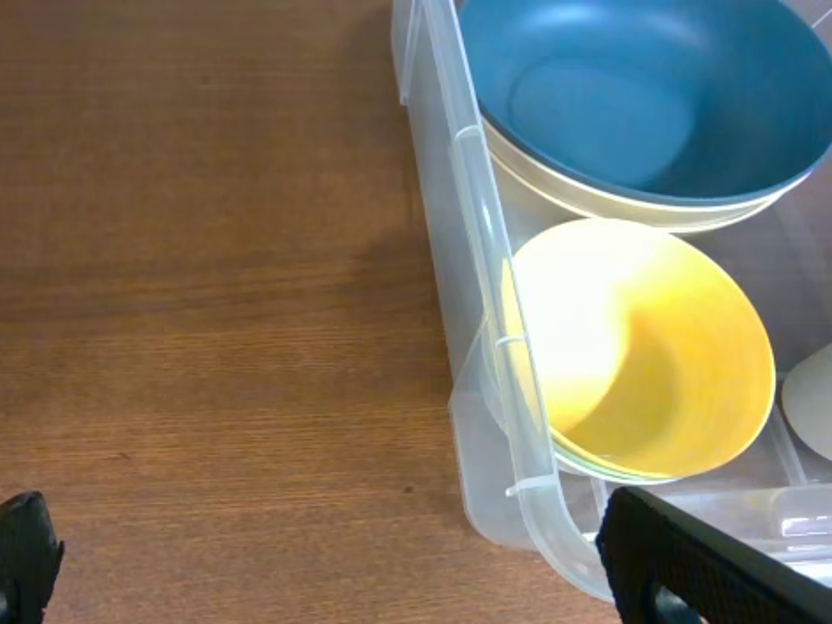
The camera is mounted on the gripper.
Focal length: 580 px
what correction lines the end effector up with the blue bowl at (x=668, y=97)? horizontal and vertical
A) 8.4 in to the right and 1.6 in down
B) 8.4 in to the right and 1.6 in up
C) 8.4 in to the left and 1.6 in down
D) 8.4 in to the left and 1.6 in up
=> B
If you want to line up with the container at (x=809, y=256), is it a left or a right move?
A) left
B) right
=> B
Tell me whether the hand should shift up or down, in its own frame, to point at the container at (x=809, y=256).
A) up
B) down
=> B
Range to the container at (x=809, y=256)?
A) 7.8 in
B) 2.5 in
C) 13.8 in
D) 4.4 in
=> C
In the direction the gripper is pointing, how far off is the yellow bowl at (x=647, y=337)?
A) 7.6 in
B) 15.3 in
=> A
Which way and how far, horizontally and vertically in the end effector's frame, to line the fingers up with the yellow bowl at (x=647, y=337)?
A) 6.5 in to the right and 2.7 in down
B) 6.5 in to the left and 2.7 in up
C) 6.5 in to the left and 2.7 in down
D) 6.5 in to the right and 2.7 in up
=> A
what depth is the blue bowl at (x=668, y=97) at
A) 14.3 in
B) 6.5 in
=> A
